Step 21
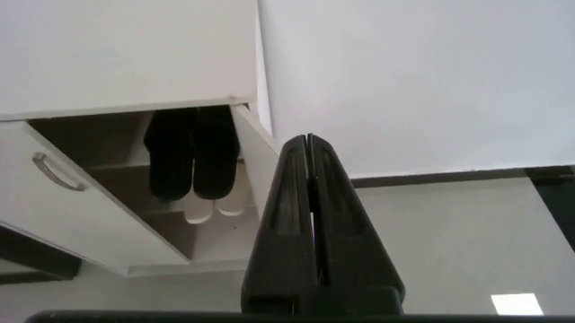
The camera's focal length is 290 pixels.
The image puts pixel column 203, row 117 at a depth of fifty-eight centimetres.
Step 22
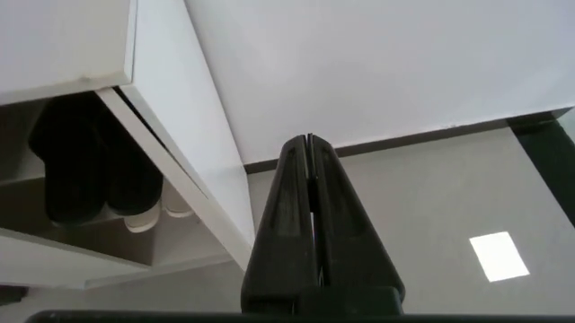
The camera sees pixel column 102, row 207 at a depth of forty-two centimetres.
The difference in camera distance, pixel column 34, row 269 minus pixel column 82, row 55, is thirty-seven centimetres.
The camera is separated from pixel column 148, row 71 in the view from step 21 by forty-one centimetres.
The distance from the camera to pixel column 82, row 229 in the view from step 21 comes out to sixty-eight centimetres.
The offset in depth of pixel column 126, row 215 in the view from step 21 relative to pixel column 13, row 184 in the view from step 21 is twelve centimetres.
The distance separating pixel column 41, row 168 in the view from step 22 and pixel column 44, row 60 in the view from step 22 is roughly thirty-one centimetres.
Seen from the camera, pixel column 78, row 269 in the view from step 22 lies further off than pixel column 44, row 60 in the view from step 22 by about forty-five centimetres.
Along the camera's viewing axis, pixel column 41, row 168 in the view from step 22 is forty-five centimetres out.
